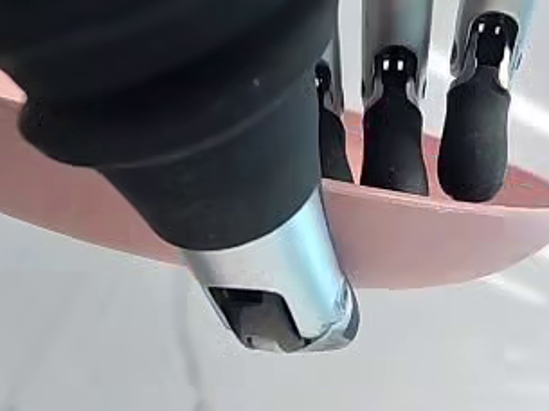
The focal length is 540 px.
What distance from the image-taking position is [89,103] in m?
0.053

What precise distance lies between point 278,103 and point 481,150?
0.098m

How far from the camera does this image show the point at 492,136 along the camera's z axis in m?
0.141

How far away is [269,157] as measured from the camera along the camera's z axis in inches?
2.48

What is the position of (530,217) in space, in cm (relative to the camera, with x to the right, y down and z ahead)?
(5.0, 0.2, 10.3)

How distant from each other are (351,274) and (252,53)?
2.37 inches

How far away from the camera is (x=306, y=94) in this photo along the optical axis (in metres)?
0.063

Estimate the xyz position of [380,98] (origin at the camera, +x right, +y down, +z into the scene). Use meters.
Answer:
(0.031, -0.030, 0.156)

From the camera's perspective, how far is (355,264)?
102 millimetres

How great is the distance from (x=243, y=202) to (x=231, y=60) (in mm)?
20

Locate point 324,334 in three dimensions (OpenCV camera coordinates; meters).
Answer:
(0.010, 0.024, 0.100)

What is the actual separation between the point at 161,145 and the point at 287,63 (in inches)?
0.59

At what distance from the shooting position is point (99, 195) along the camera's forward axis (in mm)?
93

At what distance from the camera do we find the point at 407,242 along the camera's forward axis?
0.100m

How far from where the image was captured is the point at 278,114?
0.059 metres

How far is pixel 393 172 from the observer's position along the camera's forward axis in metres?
0.142
